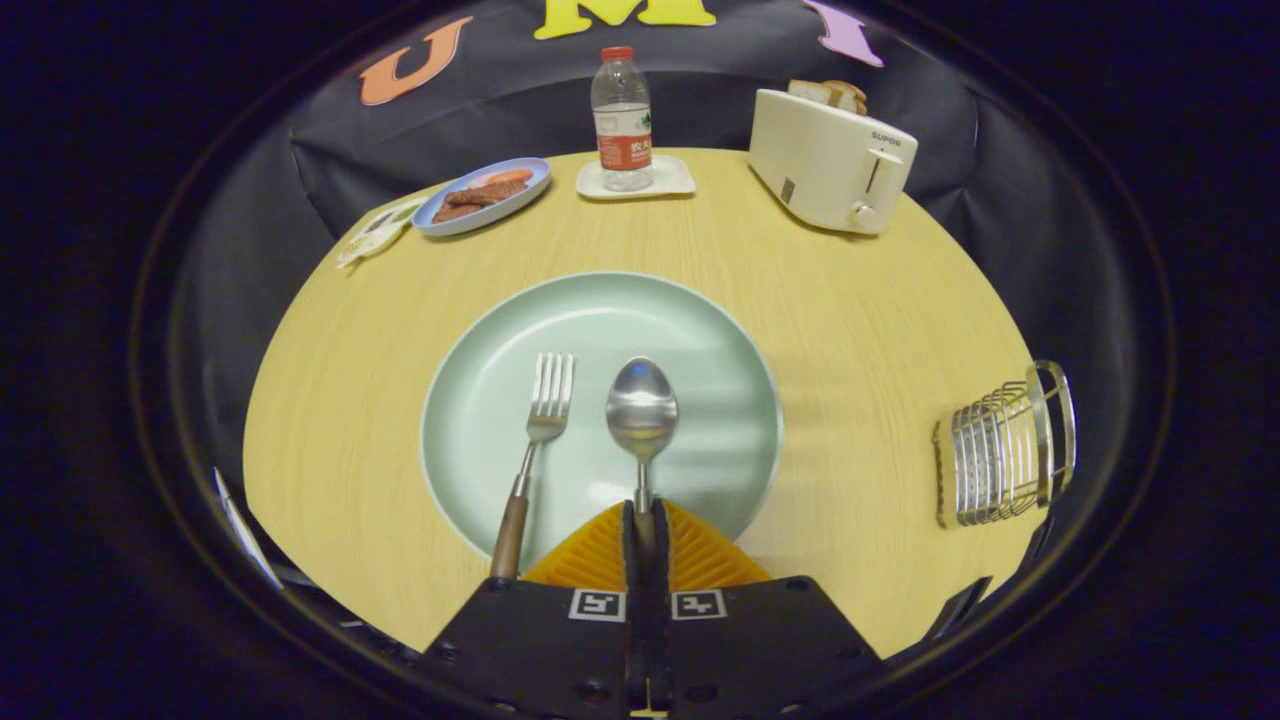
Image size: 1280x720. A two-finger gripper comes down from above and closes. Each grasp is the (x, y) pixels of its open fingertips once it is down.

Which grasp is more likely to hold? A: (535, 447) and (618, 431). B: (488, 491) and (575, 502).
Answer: B

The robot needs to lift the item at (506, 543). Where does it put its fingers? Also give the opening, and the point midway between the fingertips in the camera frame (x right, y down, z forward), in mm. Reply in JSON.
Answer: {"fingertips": [[501, 497], [557, 503]], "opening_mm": 33, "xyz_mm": [-65, 82, 149]}

